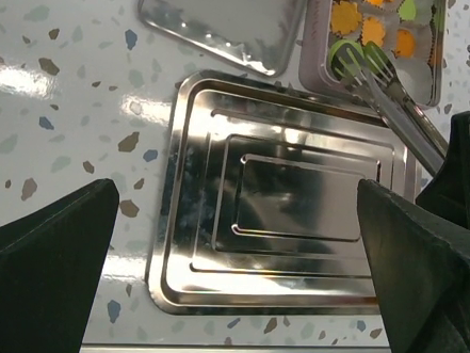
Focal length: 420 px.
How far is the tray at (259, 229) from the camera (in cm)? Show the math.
Real span: about 25.4 cm
Opposite edges: (269, 312), (304, 94)
Apparent span = sqrt((304 - 269)^2 + (312 - 94)^2) = 221 px
Distance = focal length * real span / apparent span = 420 * 25.4 / 221 = 48.3 cm
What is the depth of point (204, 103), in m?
0.460
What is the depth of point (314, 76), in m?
0.488
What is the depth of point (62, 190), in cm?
39.6
